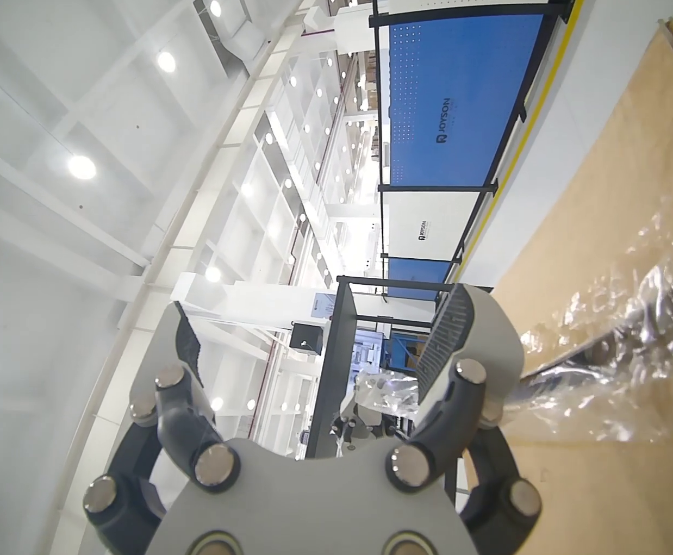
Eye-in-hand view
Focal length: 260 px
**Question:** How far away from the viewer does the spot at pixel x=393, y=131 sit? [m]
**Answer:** 2.236 m

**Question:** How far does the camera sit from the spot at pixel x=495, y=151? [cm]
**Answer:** 224.3 cm

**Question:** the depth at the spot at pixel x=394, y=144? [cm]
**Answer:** 234.1 cm

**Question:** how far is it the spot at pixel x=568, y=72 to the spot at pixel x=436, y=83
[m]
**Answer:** 0.788 m

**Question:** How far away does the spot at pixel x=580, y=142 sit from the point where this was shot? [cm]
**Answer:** 134.7 cm

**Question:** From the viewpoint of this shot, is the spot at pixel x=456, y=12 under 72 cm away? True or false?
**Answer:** false

